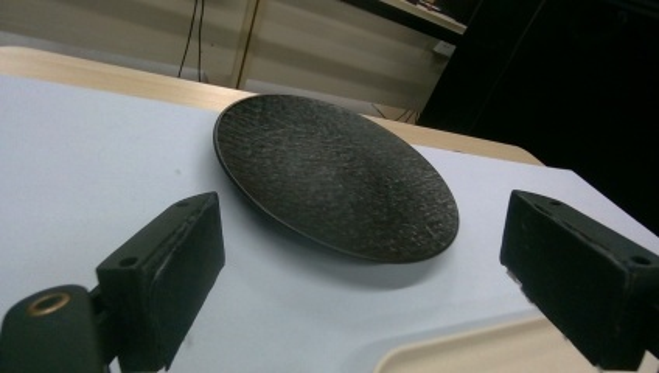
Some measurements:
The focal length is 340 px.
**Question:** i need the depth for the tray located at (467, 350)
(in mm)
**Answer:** 196

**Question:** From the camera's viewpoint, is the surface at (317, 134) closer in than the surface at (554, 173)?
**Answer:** Yep.

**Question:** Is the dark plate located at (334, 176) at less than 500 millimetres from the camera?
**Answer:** Yep.

